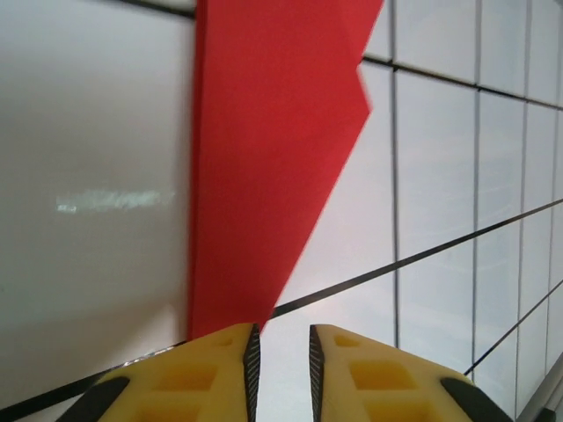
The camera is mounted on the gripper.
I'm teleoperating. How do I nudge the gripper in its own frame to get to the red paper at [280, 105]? 0.002 m left, 0.051 m up and 0.060 m forward
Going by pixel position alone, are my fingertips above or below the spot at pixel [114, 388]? above
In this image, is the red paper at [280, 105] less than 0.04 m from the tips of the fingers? no
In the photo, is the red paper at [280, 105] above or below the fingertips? above
